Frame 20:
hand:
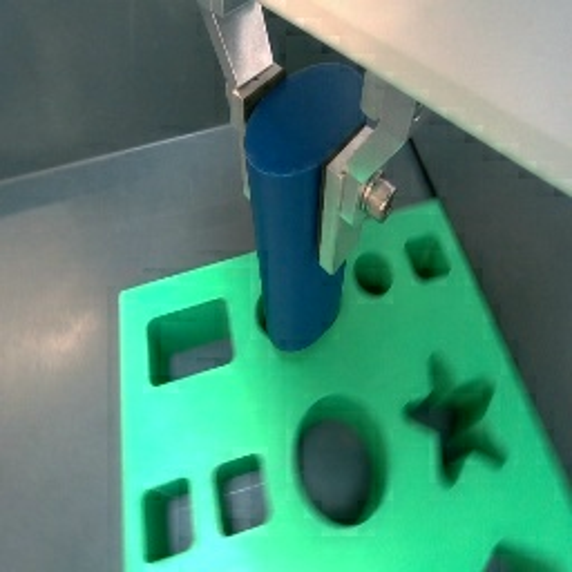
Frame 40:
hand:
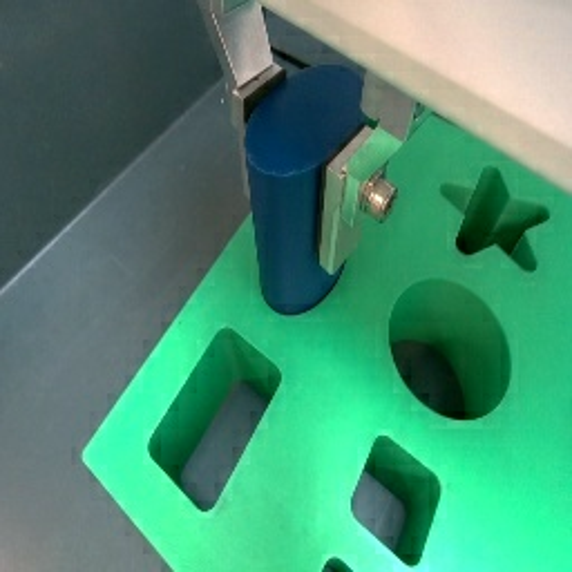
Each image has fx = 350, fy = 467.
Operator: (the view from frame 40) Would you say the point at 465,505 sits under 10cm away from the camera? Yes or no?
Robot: No.
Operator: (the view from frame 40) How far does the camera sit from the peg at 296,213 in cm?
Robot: 12.1cm.
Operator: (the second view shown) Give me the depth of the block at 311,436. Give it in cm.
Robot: 13.9cm.
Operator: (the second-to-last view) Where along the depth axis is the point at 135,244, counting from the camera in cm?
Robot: 30.7cm.
